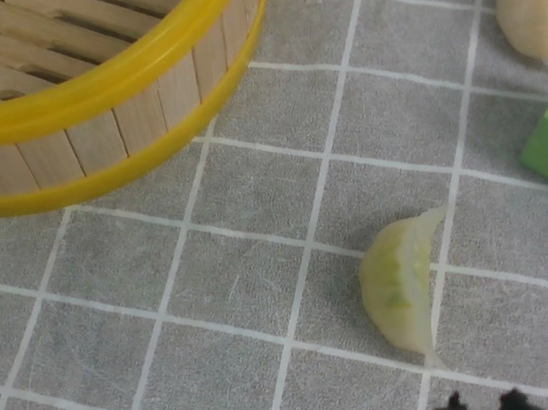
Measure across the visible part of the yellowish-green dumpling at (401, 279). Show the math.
Actual size: about 4.7 cm
Opposite edges: (401, 349), (402, 219)
Size in the image = sqrt((402 - 401)^2 + (349 - 219)^2) = 130 px
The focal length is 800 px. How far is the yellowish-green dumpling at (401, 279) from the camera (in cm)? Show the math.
Distance from the camera = focal length * actual size / size in the image = 800 * 4.7 / 130 = 28.9 cm
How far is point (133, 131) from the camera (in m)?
0.303
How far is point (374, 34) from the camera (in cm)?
34.4
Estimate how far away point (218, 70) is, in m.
0.315
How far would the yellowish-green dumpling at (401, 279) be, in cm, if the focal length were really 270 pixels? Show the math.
Distance from the camera = focal length * actual size / size in the image = 270 * 4.7 / 130 = 9.8 cm
